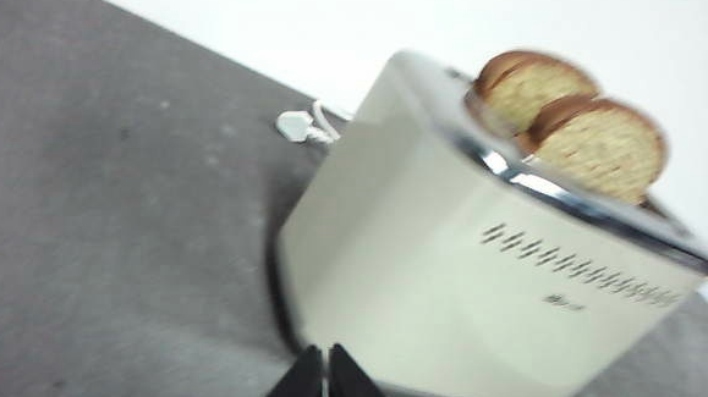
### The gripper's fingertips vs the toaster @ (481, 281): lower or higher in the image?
Lower.

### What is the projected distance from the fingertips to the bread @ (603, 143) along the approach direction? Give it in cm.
About 22.3cm.

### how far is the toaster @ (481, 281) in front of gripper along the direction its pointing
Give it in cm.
About 17.5cm.

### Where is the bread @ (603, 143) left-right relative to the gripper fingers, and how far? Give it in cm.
Right: 16.4cm.

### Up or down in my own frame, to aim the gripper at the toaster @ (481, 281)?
Down.

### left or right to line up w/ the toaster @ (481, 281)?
Right.

